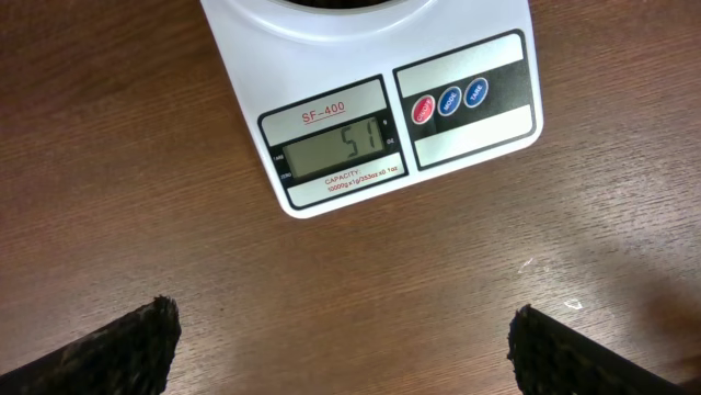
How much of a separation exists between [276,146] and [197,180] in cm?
5.9

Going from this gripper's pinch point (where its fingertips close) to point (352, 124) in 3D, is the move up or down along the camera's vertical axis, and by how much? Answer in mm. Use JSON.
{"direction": "up", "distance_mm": 72}

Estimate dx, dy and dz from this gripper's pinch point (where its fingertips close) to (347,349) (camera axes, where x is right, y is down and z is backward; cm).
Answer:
(-0.1, 6.7, -14.2)

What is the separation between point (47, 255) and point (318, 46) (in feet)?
0.682

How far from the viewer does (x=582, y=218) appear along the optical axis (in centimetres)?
22.3

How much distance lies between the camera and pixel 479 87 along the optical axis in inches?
7.27

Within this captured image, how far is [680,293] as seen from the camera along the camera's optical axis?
0.773 ft

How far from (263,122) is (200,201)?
0.222 ft

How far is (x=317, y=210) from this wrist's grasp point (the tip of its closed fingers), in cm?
11.0

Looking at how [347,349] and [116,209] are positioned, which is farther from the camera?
[347,349]

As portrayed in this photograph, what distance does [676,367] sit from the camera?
0.813 ft

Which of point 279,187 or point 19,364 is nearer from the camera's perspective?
point 279,187

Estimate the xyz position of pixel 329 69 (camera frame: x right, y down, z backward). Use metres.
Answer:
(-0.011, -0.064, -0.177)

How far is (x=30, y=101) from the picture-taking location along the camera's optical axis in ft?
0.651

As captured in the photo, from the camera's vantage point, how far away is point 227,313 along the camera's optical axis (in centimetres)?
22.9

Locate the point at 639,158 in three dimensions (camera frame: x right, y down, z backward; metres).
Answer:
(0.176, -0.024, -0.215)

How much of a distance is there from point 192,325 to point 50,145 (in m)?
0.136

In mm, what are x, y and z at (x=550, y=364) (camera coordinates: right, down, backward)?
(46, 38, -81)

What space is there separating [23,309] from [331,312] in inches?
7.71

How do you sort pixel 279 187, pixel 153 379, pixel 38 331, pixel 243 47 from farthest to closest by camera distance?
1. pixel 38 331
2. pixel 279 187
3. pixel 243 47
4. pixel 153 379

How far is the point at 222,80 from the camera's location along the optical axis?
0.199 m

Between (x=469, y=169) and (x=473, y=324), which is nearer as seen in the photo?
(x=469, y=169)

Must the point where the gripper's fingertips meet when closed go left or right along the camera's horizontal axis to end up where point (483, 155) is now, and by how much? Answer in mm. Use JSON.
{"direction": "right", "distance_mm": 74}

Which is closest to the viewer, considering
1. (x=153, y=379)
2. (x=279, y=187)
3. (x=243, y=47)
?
(x=153, y=379)

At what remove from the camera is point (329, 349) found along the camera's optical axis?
0.777ft

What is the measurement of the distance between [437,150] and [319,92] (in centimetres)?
7.1

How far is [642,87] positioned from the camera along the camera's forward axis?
20.6 centimetres
